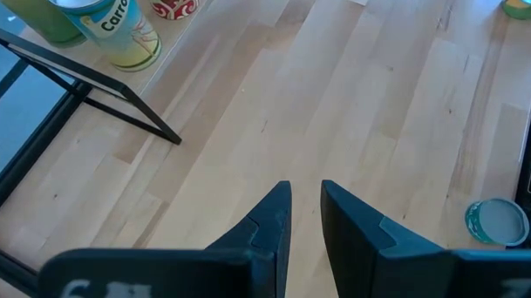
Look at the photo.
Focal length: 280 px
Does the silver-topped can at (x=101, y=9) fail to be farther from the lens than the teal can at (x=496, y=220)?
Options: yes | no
yes
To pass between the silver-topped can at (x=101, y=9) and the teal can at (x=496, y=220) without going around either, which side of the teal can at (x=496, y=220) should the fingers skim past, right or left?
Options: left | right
left
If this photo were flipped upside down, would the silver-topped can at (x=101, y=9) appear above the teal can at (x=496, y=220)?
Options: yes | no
no
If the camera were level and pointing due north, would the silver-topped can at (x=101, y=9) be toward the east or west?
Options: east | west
west
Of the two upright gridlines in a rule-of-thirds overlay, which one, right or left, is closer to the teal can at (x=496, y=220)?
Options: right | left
right
